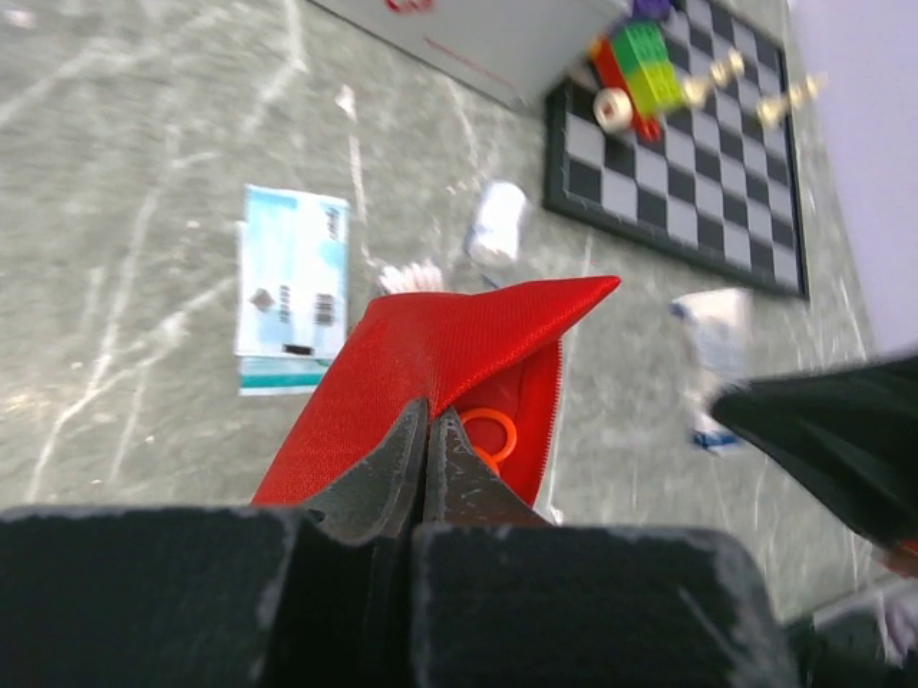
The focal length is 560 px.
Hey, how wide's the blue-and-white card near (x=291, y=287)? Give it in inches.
I'd put it at 2.4 in.
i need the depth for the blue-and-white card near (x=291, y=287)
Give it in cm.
It's roughly 32.3 cm from the lens.
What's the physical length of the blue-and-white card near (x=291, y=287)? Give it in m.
0.122 m.
